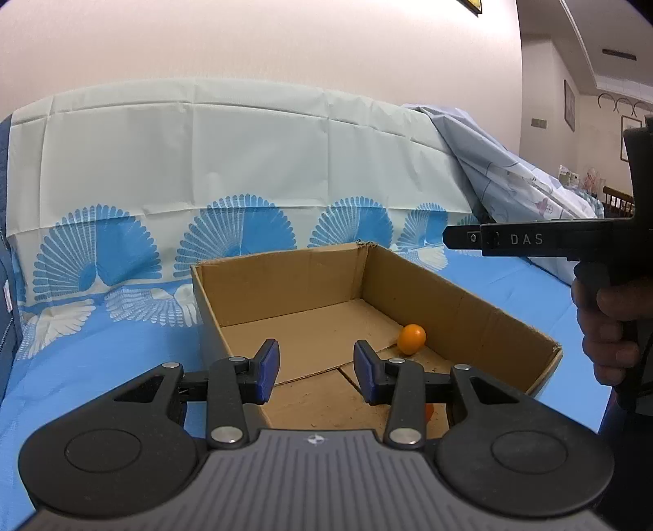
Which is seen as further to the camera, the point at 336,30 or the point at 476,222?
the point at 476,222

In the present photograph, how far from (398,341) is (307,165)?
453 millimetres

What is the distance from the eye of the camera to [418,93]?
0.986m

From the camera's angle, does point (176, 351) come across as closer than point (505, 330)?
No

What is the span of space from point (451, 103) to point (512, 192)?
53.1 cm

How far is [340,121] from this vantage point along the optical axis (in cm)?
69.5

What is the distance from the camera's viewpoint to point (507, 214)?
0.941 m

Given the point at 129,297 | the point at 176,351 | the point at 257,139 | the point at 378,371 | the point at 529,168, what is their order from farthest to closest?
1. the point at 529,168
2. the point at 257,139
3. the point at 129,297
4. the point at 176,351
5. the point at 378,371

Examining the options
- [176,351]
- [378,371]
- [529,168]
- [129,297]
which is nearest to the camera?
[378,371]

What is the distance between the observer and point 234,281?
0.398m

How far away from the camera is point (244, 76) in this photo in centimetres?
65.7

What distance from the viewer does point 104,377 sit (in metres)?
0.316

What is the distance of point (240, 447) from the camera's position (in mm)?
58

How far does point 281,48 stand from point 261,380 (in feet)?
2.894

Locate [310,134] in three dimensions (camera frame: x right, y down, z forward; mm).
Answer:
(-18, -324, 658)

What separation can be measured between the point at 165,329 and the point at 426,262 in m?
0.647

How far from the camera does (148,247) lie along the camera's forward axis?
50.5 centimetres

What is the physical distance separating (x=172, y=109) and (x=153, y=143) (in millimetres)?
77

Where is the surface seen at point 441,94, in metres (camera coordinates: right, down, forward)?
(0.523, -0.761, 1.053)

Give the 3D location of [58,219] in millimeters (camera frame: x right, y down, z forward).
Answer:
(-465, -98, 391)

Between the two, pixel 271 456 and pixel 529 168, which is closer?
pixel 271 456

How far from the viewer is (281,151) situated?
62.7 centimetres

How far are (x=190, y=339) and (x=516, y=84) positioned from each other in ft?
7.495
